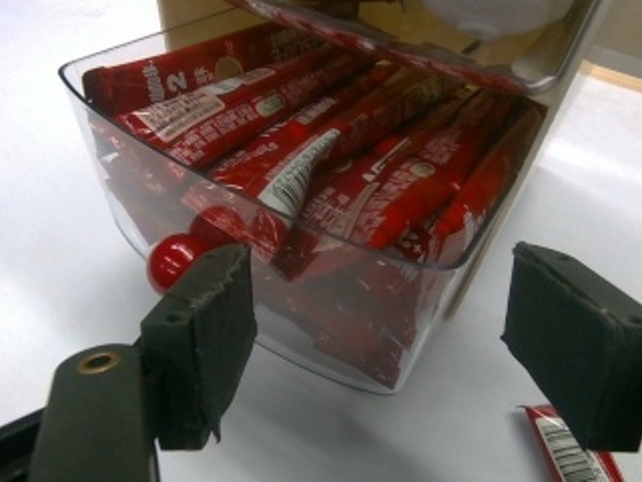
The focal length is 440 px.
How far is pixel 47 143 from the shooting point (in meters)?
0.23

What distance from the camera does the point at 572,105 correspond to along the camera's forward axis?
0.31 m

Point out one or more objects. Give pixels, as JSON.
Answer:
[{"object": "red ball knob", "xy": [171, 258]}]

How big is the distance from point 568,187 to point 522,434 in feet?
0.50

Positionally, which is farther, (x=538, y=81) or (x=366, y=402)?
(x=366, y=402)

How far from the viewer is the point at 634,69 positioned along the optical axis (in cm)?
135.5

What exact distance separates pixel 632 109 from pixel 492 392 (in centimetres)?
27.7

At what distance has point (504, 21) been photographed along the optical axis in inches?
3.46

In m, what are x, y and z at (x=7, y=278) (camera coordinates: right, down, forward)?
(-0.120, 0.014, 0.172)

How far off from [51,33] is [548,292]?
0.36 m

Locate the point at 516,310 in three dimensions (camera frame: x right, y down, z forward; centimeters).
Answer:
(4.1, 1.4, 8.9)

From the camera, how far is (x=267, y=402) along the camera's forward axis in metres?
0.14

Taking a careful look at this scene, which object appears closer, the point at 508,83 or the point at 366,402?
the point at 508,83

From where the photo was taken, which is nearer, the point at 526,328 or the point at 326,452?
the point at 526,328

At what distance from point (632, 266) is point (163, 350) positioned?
0.22 meters

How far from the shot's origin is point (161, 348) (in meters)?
0.06

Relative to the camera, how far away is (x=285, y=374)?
0.15 metres

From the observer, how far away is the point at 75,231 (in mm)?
190
